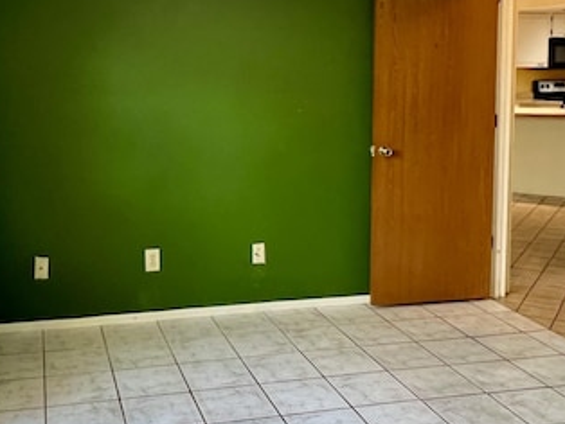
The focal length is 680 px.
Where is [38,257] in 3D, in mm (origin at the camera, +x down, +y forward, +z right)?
(245, 3548, -1304)

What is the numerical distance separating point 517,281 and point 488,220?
714 mm

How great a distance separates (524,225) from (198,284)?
3554 mm

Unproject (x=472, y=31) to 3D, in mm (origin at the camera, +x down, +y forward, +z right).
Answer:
(-1064, 3992, 1100)

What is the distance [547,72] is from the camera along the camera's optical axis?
8.11 meters

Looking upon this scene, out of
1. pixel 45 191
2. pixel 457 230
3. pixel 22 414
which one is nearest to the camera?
pixel 22 414

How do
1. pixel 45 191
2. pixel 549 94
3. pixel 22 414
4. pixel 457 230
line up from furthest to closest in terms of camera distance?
1. pixel 549 94
2. pixel 457 230
3. pixel 45 191
4. pixel 22 414

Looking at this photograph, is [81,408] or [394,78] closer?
[81,408]

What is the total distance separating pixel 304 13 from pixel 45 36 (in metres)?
1.45

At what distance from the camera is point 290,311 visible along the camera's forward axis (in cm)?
405

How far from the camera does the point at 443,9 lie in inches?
154

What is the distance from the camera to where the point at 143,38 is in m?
3.51

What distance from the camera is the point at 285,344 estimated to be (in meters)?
3.60

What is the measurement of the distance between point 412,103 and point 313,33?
70 centimetres

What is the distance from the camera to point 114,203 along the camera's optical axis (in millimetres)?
3613

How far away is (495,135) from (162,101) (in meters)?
2.03

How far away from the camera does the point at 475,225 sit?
4.22 meters

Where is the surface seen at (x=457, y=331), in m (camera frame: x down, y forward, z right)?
(0.62, 3.85, 0.92)

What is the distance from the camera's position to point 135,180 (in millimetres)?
3631

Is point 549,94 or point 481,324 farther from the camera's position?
point 549,94

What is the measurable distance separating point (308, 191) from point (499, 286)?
4.47 feet

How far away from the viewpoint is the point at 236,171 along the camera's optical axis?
12.5ft
